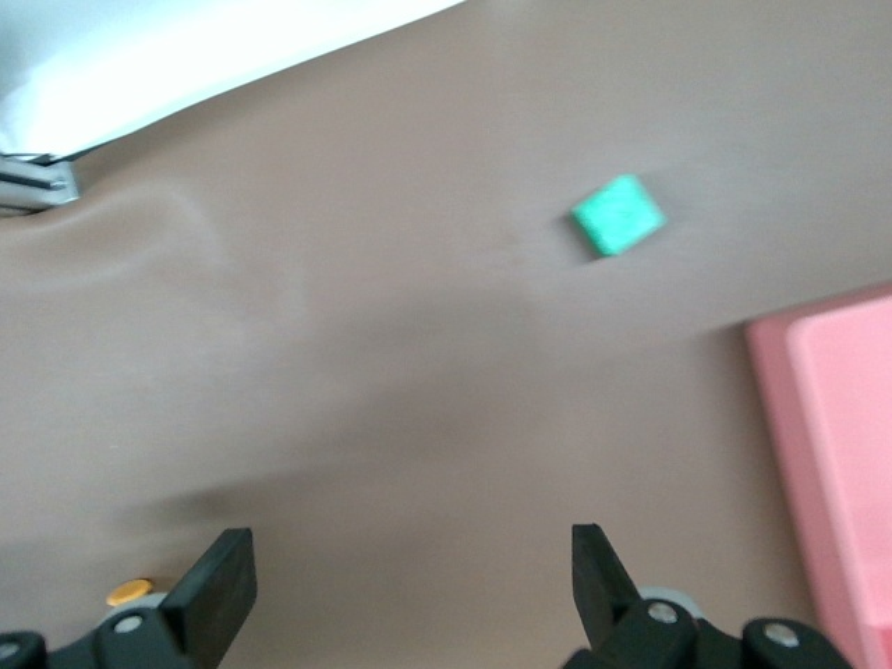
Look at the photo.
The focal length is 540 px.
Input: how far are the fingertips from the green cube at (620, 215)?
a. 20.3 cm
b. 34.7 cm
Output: b
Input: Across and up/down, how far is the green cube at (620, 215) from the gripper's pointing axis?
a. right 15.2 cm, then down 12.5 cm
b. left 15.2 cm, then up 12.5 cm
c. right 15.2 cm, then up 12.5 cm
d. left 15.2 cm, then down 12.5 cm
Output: c
